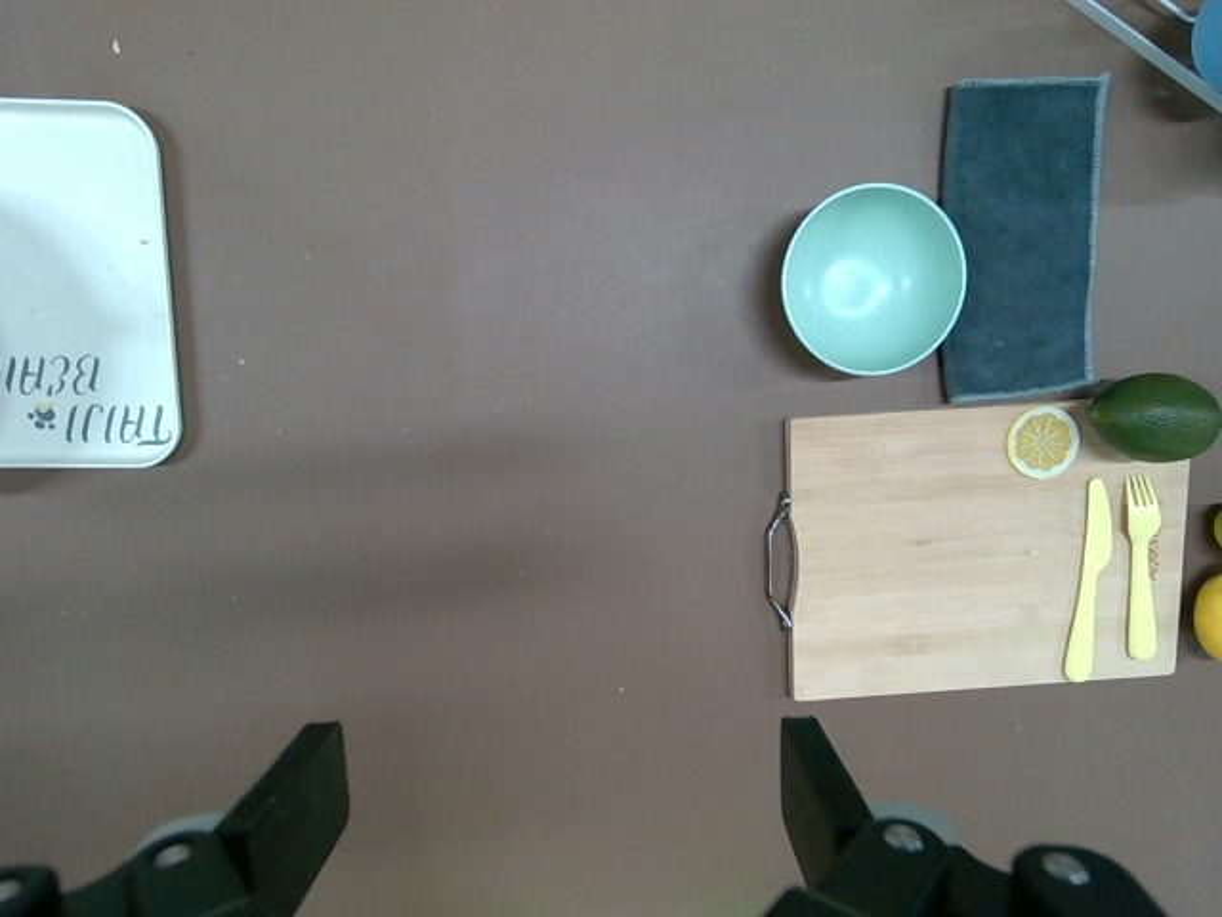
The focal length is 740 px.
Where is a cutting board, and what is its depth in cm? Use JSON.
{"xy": [919, 553], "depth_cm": 59.3}
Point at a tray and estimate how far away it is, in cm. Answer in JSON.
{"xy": [79, 287], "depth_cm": 55.0}
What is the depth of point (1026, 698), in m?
0.623
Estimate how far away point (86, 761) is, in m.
0.607
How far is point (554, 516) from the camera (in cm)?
58.9
